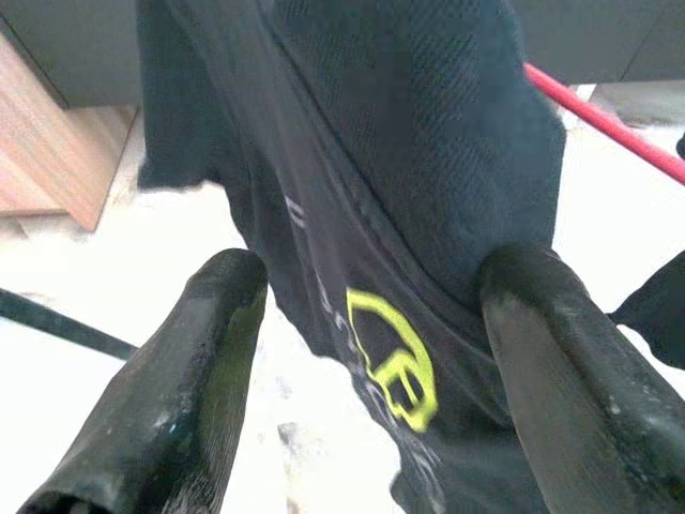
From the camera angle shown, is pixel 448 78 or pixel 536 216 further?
pixel 536 216

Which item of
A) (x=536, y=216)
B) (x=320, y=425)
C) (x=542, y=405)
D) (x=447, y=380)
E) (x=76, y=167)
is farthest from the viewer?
(x=76, y=167)

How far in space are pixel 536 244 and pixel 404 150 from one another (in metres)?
0.035

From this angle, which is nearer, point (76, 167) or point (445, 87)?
point (445, 87)

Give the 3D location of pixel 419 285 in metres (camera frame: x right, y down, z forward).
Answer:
(0.017, 0.006, 0.099)

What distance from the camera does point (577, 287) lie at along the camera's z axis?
0.250 ft

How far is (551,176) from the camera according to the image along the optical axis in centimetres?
9.3

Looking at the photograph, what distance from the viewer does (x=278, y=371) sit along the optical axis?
2.584 ft

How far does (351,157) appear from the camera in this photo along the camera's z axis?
90mm

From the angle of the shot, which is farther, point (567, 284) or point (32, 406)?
point (32, 406)

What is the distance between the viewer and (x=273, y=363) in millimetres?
795

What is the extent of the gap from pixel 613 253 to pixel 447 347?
0.955 meters

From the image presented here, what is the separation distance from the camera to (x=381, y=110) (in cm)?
8.0

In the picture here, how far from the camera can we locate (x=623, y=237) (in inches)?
35.89

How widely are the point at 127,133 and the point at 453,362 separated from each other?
113.7cm

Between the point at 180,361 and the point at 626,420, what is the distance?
6.1cm

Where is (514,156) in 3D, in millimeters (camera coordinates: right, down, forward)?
(34, -21, 86)

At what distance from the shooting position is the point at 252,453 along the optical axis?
72.0 cm

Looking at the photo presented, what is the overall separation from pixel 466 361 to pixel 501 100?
2.35 inches

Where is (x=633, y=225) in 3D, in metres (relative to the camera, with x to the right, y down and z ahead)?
(0.622, -0.075, 0.924)

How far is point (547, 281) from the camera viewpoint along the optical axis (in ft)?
0.259

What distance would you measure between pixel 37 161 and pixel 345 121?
36.39 inches

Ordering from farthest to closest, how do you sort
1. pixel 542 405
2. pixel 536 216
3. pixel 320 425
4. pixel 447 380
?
pixel 320 425 → pixel 447 380 → pixel 536 216 → pixel 542 405
